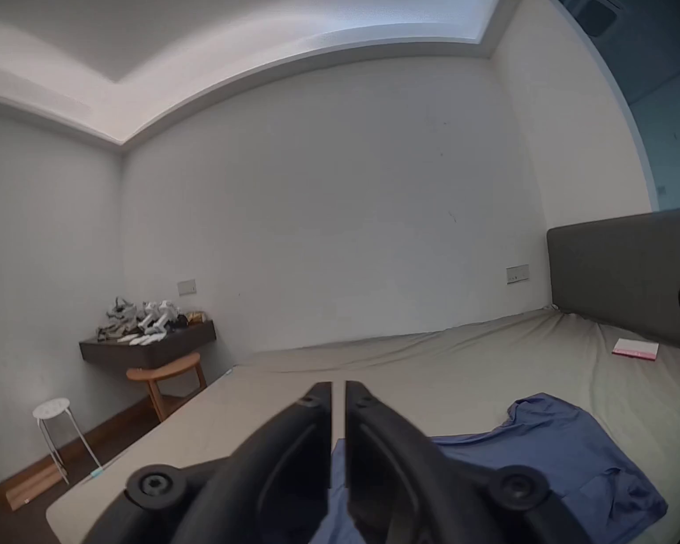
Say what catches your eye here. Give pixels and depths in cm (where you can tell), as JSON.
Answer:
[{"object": "wooden stool", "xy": [166, 371], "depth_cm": 96.4}, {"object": "shirt", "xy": [556, 453]}]

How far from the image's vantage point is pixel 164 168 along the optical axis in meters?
1.543

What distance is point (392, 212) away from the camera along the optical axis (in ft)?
4.515

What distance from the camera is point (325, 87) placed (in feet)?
4.507

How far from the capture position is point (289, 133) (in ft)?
4.660

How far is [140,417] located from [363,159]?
2.616 metres

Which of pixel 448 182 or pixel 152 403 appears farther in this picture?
pixel 152 403

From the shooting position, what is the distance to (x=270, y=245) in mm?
1473

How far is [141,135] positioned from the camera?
1463mm

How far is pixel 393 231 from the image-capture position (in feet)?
4.533

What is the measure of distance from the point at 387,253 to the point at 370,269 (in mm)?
130

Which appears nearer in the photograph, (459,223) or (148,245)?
(459,223)

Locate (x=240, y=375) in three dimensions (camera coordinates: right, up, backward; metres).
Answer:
(-0.508, -0.529, -1.146)

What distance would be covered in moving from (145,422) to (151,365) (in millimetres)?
1067

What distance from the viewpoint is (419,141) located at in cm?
133.0

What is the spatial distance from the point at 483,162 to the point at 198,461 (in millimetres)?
1932

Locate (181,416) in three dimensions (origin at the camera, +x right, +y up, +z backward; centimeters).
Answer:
(-61.2, -55.9, -73.7)
